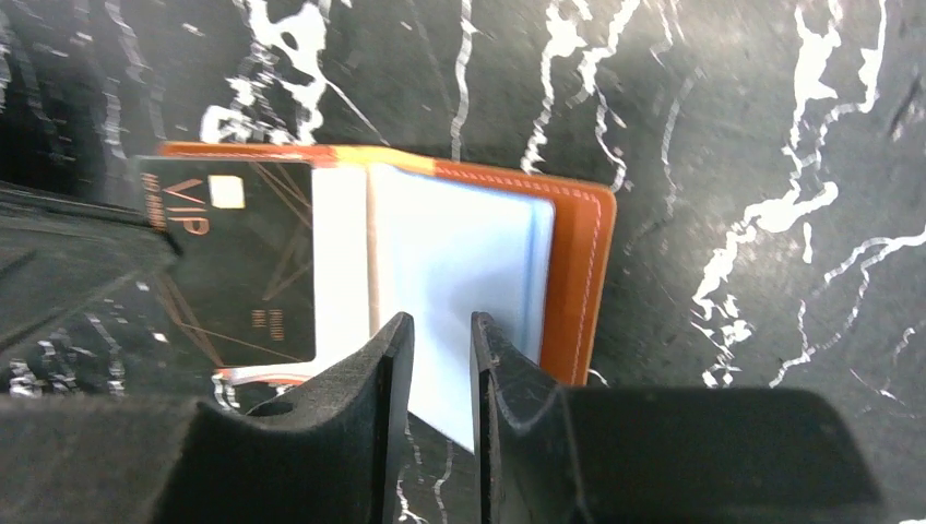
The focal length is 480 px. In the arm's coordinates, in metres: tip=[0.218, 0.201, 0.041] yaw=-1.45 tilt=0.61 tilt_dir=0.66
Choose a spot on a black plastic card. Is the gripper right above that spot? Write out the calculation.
Black plastic card: at (235, 273)
Going straight down, the gripper lands at: (456, 301)
Gap right in the picture ≈ -0.078 m
Gap up in the picture ≈ 0.007 m
Picture right, in the arm's axes = (cos(yaw), sin(yaw)) = (cos(-1.45), sin(-1.45)) = (0.121, -0.993)
Picture up, in the arm's axes = (-sin(yaw), cos(yaw)) = (0.993, 0.121)
Move = gap right × picture right + gap up × picture up = -0.078 × (0.121, -0.993) + 0.007 × (0.993, 0.121) = (-0.002, 0.078) m
New position = tip + move = (0.218, 0.201) + (-0.002, 0.078) = (0.216, 0.279) m
Distance to move = √((-0.002)² + 0.078²) = 0.078 m
Lined up (within 0.02 m)? 0.078 ≥ 0.02, so no
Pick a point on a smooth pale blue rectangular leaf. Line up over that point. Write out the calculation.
Smooth pale blue rectangular leaf: at (459, 262)
Going straight down, the gripper lands at: (456, 301)
Gap right in the picture ≈ 0.002 m
Gap up in the picture ≈ 0.015 m
Picture right, in the arm's axes = (cos(yaw), sin(yaw)) = (cos(-1.45), sin(-1.45)) = (0.121, -0.993)
Picture up, in the arm's axes = (-sin(yaw), cos(yaw)) = (0.993, 0.121)
Move = gap right × picture right + gap up × picture up = 0.002 × (0.121, -0.993) + 0.015 × (0.993, 0.121) = (0.015, 0.000) m
New position = tip + move = (0.218, 0.201) + (0.015, 0.000) = (0.233, 0.201) m
Distance to move = √(0.015² + 0.000²) = 0.015 m
Lined up before moving (within 0.02 m)? 0.015 < 0.02, so yes
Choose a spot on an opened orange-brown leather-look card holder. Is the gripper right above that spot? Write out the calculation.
Opened orange-brown leather-look card holder: at (579, 273)
Going straight down, the gripper lands at: (456, 301)
Gap right in the picture ≈ 0.040 m
Gap up in the picture ≈ 0.011 m
Picture right, in the arm's axes = (cos(yaw), sin(yaw)) = (cos(-1.45), sin(-1.45)) = (0.121, -0.993)
Picture up, in the arm's axes = (-sin(yaw), cos(yaw)) = (0.993, 0.121)
Move = gap right × picture right + gap up × picture up = 0.040 × (0.121, -0.993) + 0.011 × (0.993, 0.121) = (0.016, -0.038) m
New position = tip + move = (0.218, 0.201) + (0.016, -0.038) = (0.234, 0.163) m
Distance to move = √(0.016² + (-0.038)²) = 0.041 m
Lined up (within 0.02 m)? 0.041 ≥ 0.02, so no
